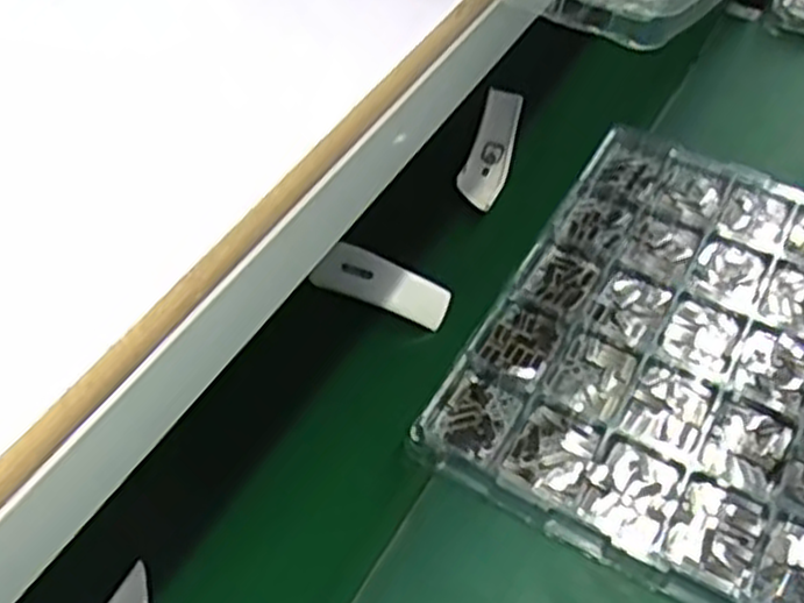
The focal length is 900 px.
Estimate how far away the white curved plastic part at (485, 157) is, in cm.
104.4
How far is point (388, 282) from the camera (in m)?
0.884
